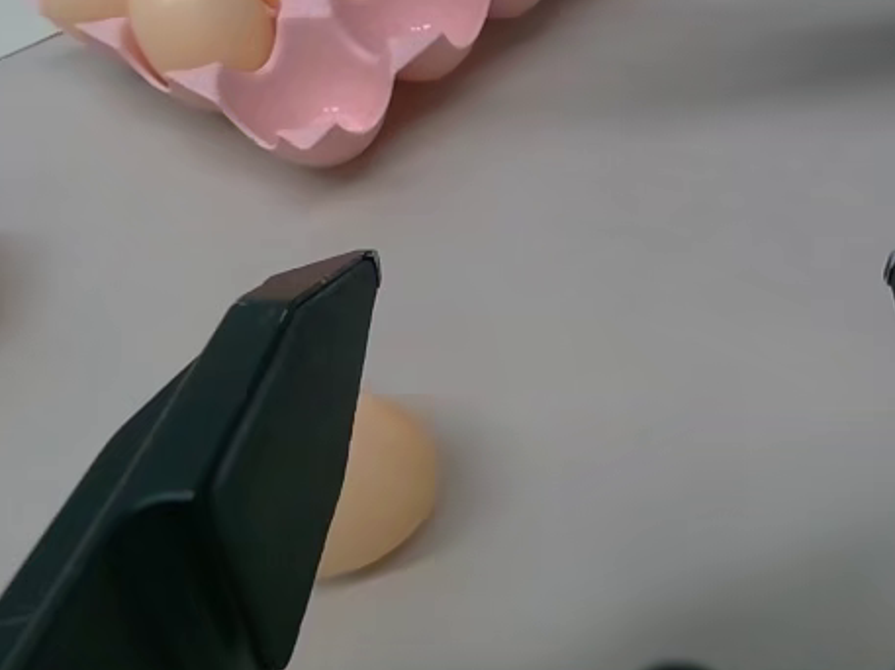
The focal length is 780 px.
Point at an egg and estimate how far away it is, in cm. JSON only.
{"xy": [196, 16], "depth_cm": 22.7}
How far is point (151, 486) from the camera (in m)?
0.06
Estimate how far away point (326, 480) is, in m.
0.08
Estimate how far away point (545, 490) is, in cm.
16.4
